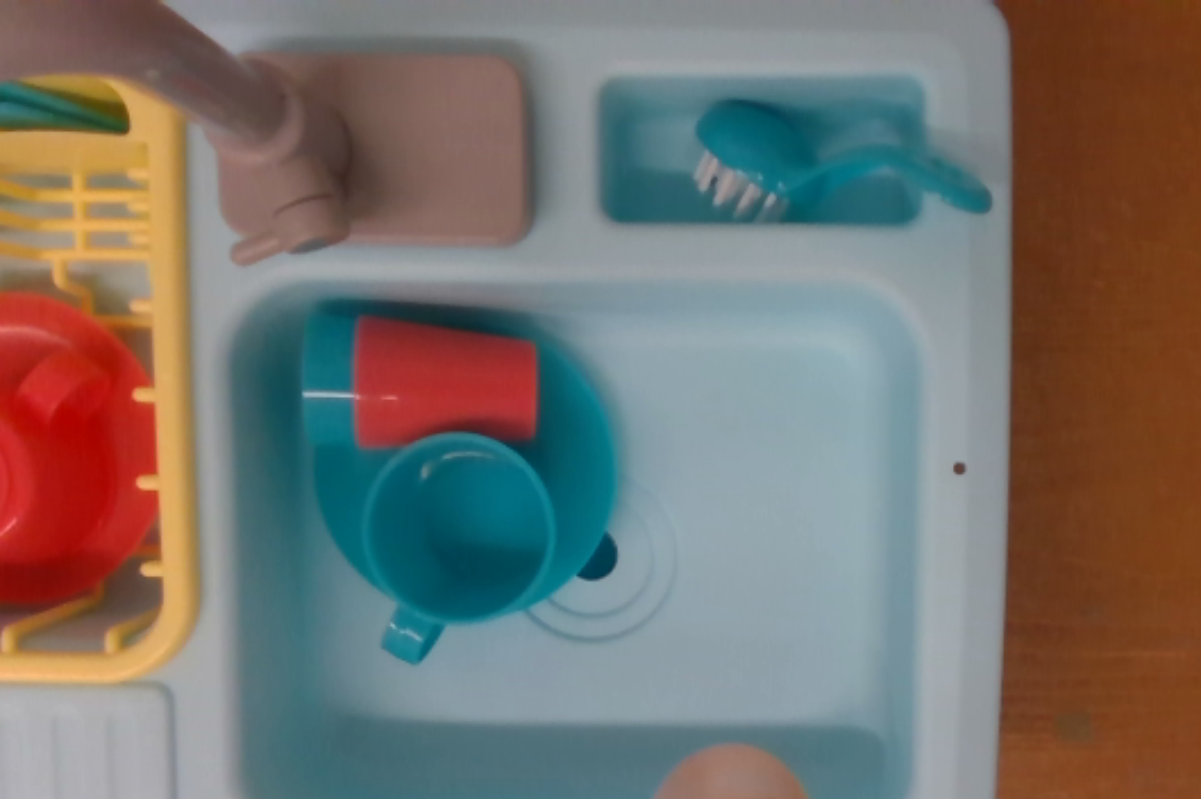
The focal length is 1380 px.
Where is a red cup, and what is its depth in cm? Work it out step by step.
Location: (427, 380)
Endpoints: (353, 382), (536, 382)
Size in the image = 536 − 353 = 183 px
True size ≈ 5.4 cm
Distance from the camera = focal length × true size / size in the image = 1380 × 5.4 / 183 = 40.7 cm
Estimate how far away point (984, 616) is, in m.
0.41
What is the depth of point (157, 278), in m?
0.39
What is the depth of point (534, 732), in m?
0.47
